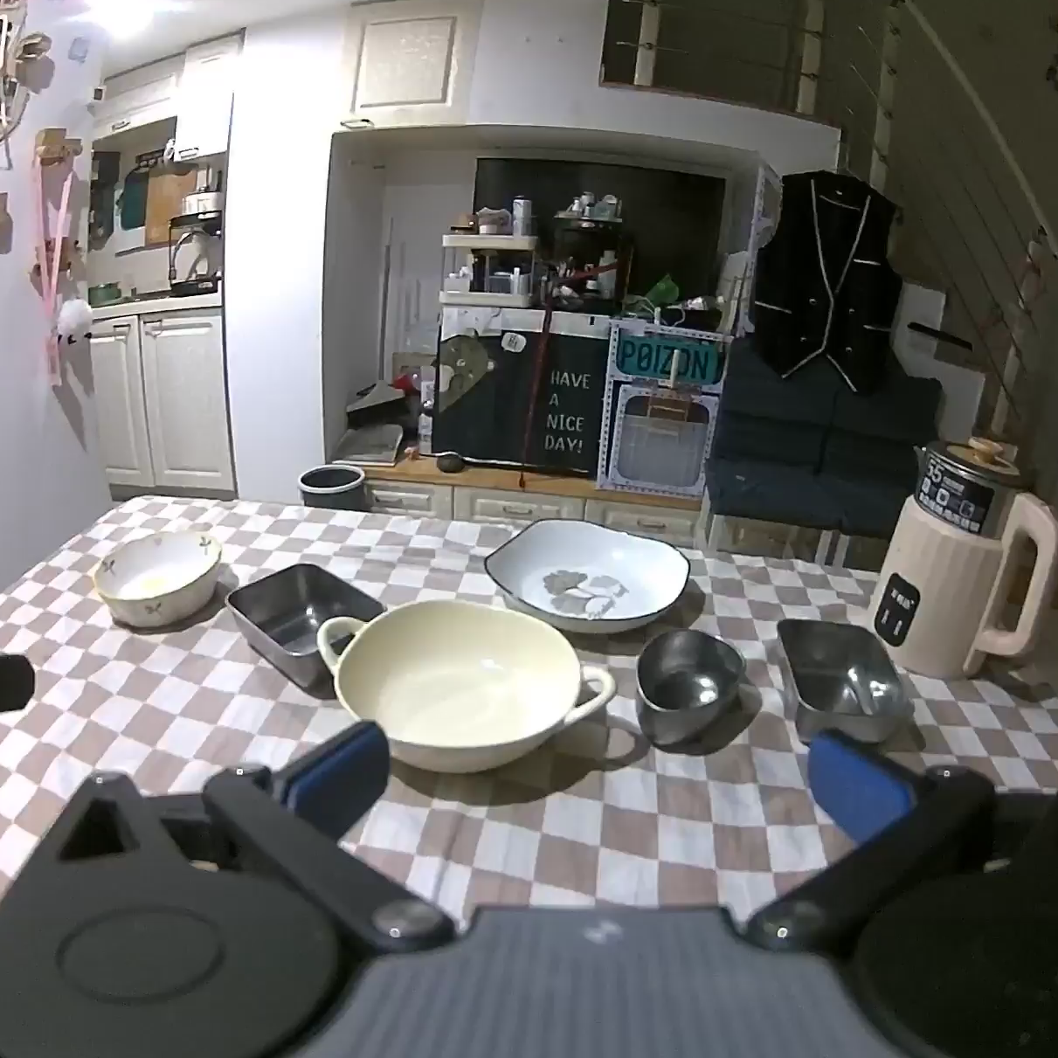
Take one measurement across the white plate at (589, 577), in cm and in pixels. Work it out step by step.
Physical size ≈ 20.3 cm
Edges: (490, 554), (677, 602)
Apparent size = sqrt((677 - 490)^2 + (602 - 554)^2) = 193 px
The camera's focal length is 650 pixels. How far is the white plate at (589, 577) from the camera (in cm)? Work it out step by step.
Depth = focal length * physical size / apparent size = 650 * 20.3 / 193 = 68.4 cm
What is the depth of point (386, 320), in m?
2.497
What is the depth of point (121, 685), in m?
0.453
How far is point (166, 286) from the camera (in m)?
2.310
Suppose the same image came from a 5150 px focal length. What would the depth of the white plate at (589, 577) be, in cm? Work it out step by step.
Depth = focal length * physical size / apparent size = 5150 * 20.3 / 193 = 541.7 cm
